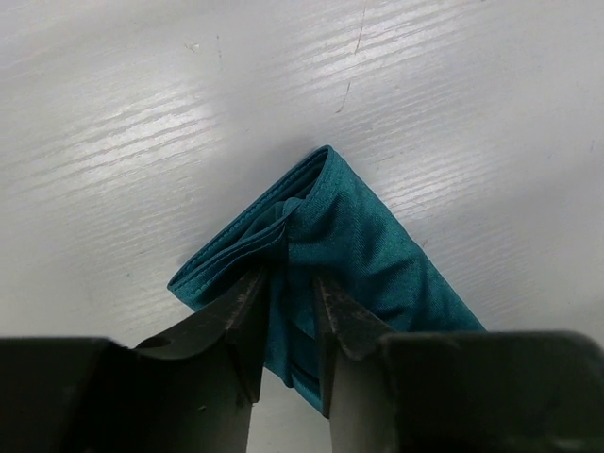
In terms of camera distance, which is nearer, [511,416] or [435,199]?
[511,416]

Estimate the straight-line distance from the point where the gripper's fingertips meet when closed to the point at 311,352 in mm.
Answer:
37

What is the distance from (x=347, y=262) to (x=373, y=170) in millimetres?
42

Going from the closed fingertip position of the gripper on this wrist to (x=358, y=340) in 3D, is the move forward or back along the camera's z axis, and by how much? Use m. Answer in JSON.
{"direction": "back", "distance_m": 0.074}

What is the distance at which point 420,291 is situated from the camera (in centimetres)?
14.6

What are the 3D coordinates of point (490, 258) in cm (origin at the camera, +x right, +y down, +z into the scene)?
(8.8, 1.2, 17.4)

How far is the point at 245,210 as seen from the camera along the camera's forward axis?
146mm

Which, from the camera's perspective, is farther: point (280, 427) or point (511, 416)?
point (280, 427)

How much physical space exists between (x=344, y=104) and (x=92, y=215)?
0.11 meters

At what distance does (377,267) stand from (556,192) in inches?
3.86

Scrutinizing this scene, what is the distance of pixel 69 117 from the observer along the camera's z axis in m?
0.13

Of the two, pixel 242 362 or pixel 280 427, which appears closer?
pixel 242 362

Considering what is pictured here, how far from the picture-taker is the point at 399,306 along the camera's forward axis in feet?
0.48

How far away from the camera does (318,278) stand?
12.7cm

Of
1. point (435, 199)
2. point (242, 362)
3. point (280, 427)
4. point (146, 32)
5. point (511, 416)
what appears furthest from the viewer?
point (280, 427)

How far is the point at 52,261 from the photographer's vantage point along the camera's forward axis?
146 mm

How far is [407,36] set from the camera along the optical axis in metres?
0.14

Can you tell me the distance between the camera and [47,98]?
0.13 metres

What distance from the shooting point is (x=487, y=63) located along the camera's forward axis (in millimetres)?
146

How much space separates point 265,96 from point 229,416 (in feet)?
0.35

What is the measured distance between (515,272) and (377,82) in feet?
0.37

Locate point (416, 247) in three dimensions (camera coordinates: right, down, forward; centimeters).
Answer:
(4.5, 0.6, 14.8)

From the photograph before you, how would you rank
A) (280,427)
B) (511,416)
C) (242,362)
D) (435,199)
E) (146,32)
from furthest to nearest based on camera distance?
(280,427), (435,199), (146,32), (242,362), (511,416)

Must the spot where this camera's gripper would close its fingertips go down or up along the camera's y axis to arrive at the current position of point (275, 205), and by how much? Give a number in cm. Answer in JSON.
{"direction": "up", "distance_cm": 2.6}

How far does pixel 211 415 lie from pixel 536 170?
16.6cm

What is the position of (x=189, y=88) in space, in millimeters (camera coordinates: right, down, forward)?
(-42, -52, 134)

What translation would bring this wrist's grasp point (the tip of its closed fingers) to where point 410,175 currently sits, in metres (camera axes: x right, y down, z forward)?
(0.050, -0.040, 0.007)
